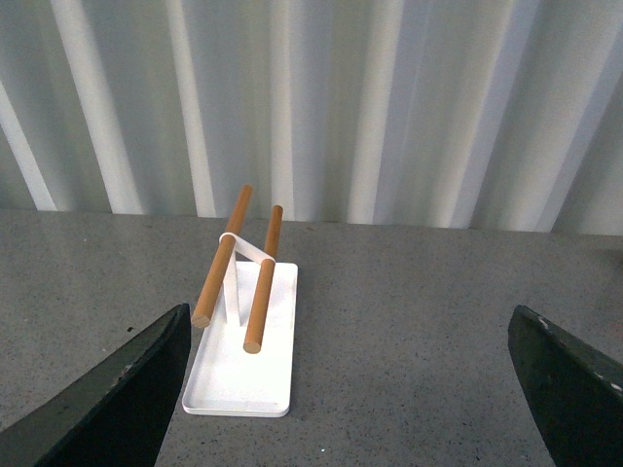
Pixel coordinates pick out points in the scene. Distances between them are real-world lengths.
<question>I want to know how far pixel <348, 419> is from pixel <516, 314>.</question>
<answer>~32.3cm</answer>
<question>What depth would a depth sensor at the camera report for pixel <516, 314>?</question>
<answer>~9.8cm</answer>
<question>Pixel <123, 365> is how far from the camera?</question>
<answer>~7.4cm</answer>
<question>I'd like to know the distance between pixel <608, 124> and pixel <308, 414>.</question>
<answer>~64.8cm</answer>
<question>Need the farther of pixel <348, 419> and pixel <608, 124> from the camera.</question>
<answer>pixel <608, 124></answer>
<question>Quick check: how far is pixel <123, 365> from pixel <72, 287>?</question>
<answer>~53.6cm</answer>
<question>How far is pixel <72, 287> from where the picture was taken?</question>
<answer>~52.4cm</answer>
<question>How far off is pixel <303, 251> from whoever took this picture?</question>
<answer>~62.9cm</answer>
